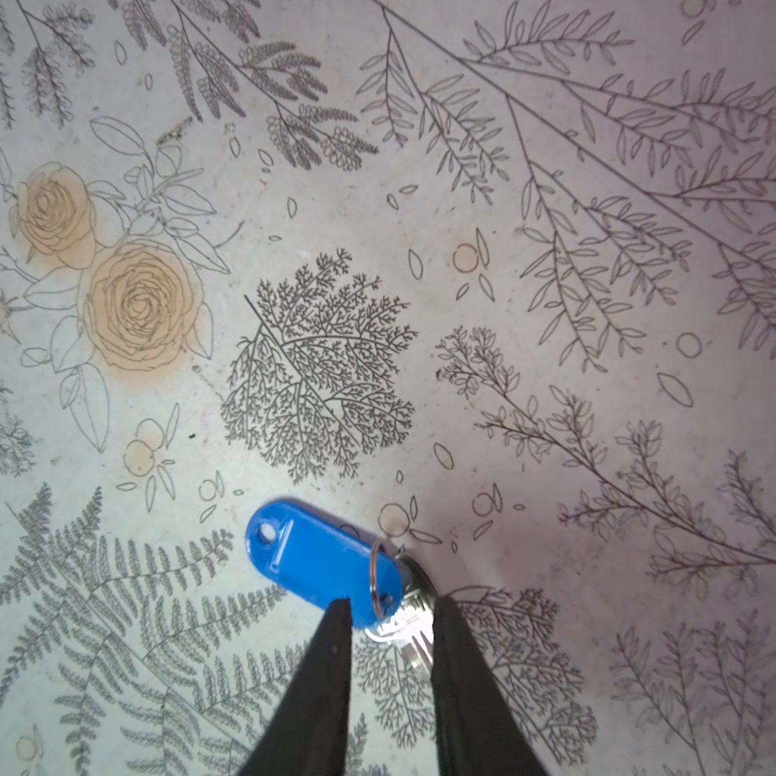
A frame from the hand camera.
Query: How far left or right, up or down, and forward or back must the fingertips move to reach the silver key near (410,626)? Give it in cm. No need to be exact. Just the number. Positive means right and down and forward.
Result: (1, 3, 2)
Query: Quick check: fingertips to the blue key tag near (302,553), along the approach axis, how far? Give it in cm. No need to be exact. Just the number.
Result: 3
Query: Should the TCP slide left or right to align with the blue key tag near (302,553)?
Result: left
